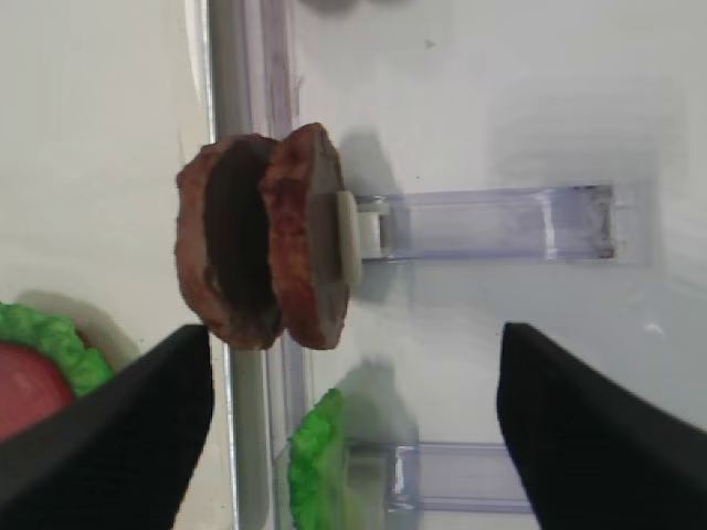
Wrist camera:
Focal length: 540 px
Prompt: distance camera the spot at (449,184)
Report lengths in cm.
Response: 26.0

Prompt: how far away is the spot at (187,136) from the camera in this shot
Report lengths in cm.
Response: 27.8

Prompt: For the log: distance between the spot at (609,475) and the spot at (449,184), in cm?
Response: 19.5

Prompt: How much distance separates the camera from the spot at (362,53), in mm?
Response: 262

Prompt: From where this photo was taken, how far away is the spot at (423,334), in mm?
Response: 268

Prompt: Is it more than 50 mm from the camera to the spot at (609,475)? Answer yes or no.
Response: Yes

